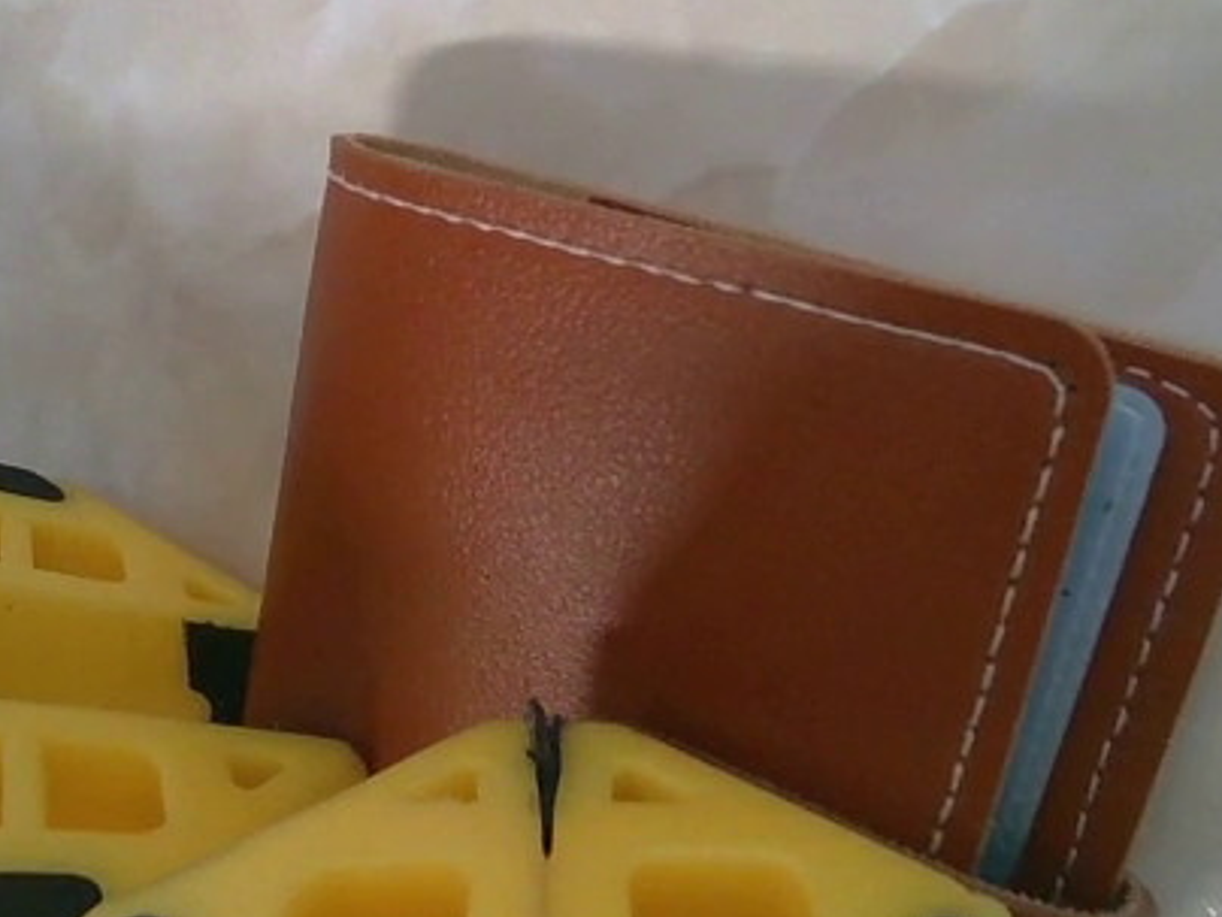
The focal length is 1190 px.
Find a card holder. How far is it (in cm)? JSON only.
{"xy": [721, 491], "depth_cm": 9.1}
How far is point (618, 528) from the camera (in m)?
0.096
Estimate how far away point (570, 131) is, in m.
0.112
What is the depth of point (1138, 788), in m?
0.086
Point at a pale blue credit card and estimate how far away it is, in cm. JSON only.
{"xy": [1132, 440], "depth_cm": 8.2}
